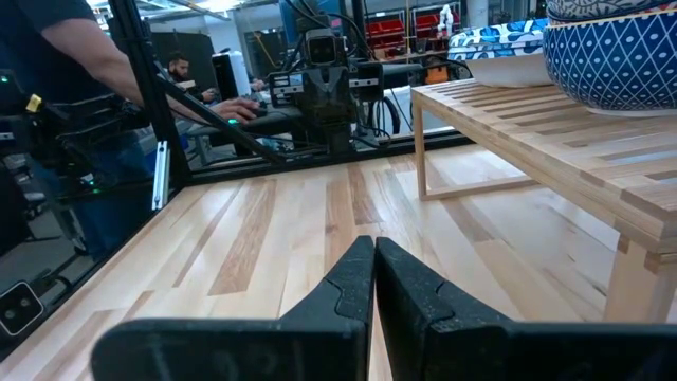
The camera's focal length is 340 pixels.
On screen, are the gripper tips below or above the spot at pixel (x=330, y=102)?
below
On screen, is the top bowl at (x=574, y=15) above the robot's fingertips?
yes
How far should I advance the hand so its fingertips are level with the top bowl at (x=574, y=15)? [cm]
12.5
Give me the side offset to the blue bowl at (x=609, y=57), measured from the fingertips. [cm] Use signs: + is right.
13.9
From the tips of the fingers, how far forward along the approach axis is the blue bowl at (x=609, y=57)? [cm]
10.9
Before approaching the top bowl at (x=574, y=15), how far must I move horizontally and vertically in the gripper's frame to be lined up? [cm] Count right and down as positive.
(12.4, -8.3)
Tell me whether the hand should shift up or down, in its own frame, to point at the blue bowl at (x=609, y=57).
up
